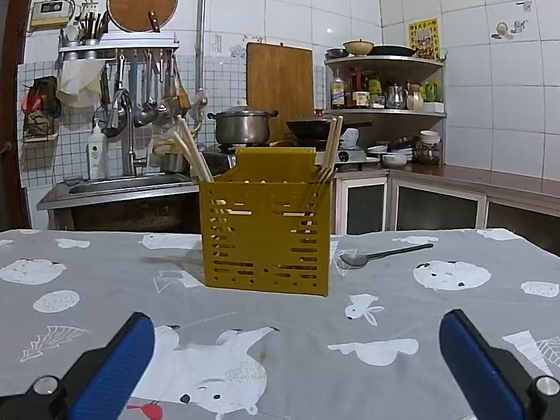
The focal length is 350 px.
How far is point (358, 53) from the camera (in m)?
1.898
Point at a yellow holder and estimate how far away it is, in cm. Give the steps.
Pixel: (264, 218)
Opposite edges: (200, 219), (329, 222)
Apparent size = √((329 − 200)² + (222 − 219)²) = 129 px
Physical size ≈ 15.0 cm
Depth = focal length × physical size / apparent size = 350 × 15.0 / 129 = 40.7 cm
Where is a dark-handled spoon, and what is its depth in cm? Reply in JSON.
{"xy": [355, 262], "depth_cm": 48.4}
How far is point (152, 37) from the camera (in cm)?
145.0
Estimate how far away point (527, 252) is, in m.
0.493
